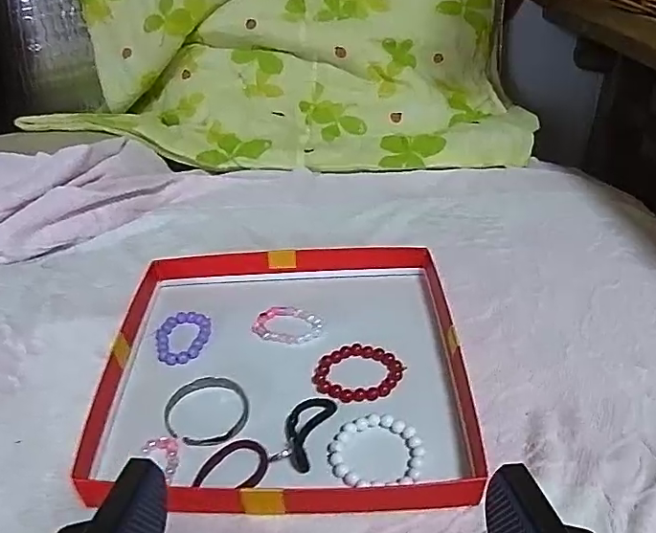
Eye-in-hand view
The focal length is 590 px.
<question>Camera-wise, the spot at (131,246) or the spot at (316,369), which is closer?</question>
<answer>spot at (316,369)</answer>
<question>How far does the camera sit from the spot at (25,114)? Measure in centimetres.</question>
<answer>110.5</answer>
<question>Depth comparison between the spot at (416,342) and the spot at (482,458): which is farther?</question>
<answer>spot at (416,342)</answer>
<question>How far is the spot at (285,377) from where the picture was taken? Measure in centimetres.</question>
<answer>44.6</answer>
